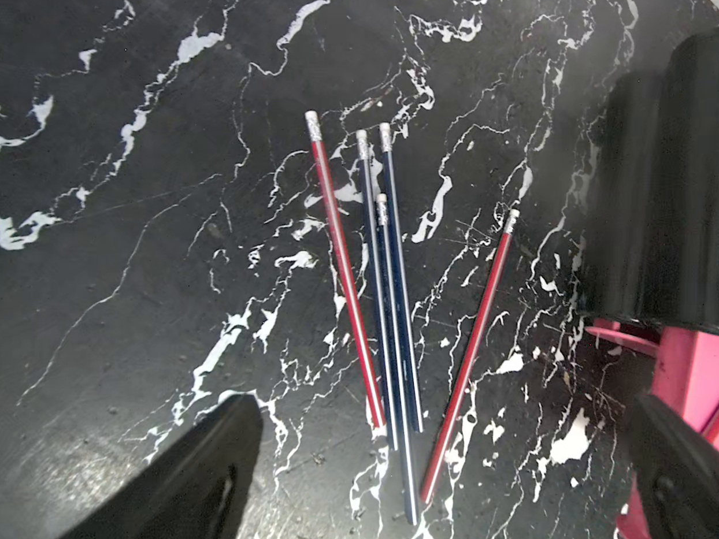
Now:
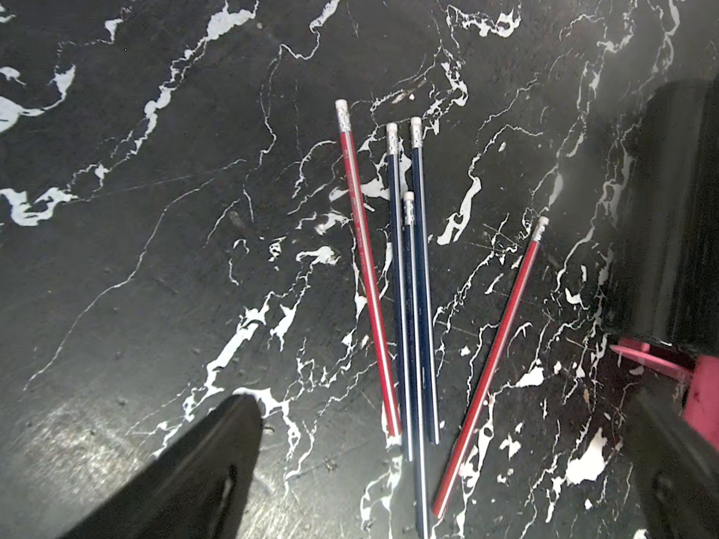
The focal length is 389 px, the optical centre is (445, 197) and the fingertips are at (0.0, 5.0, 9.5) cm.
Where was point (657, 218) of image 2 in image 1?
[622, 204]
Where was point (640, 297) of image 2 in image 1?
[609, 279]
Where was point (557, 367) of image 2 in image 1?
[536, 352]
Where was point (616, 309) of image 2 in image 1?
[589, 292]
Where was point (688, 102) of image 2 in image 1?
[646, 91]
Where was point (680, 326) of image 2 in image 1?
[645, 302]
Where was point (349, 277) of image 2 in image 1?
[328, 278]
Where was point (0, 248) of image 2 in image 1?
out of view
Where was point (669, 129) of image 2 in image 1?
[629, 118]
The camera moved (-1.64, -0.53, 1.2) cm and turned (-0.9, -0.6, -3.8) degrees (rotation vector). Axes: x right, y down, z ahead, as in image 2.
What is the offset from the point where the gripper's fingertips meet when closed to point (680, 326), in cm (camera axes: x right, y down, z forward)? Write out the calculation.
Match in image 1: (645, 302)
Lens distortion: small
Corrected for the turn = (645, 302) rotated by (0.9, 0.6, 3.8) degrees = (642, 309)
Disparity in x = 642 - 680 = -38 px
Pixels from centre = 642 - 445 = 197 px
Depth = (focal length · move right - pixels from centre · move ahead) / disparity = (389 · (-1.64) - 197 · 1.2) / (-38) = (-637.96 - 236.4) / (-38) = -874.36 / (-38) = 23.0 cm
Right of the camera ≈ 14.0 cm
Down from the camera ≈ 7.2 cm
From the fingertips = (right, down, depth) - fingertips = (14.0, 7.2, 23.0) - (0.0, 5.0, 9.5) = (14.0, 2.2, 13.5) cm
Between the fingers? no
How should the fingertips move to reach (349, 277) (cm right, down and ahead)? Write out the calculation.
Match in image 1: (328, 278)
Lens distortion: small
Corrected for the turn = (328, 278) rotated by (0.9, 0.6, 3.8) degrees = (328, 264)
Disparity in x = 328 - 349 = -21 px
Pixels from centre = 328 - 445 = -117 px
Depth = (focal length · move right - pixels from centre · move ahead) / disparity = (389 · (-1.64) - (-117) · 1.2) / (-21) = (-637.96 - (-140.4)) / (-21) = -497.56 / (-21) = 23.7 cm
Right of the camera ≈ -5.8 cm
Down from the camera ≈ 4.6 cm
From the fingertips = (right, down, depth) - fingertips = (-5.8, 4.6, 23.7) - (0.0, 5.0, 9.5) = (-5.8, -0.4, 14.2) cm
Between the fingers? no
